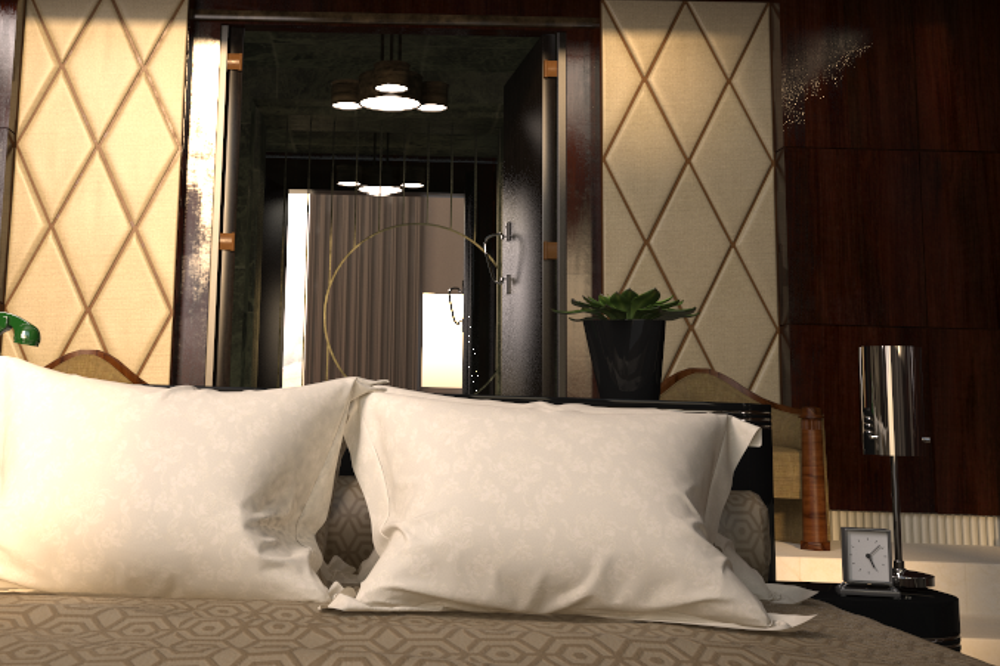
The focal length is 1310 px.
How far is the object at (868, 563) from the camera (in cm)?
203.9
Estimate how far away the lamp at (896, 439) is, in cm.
218.2
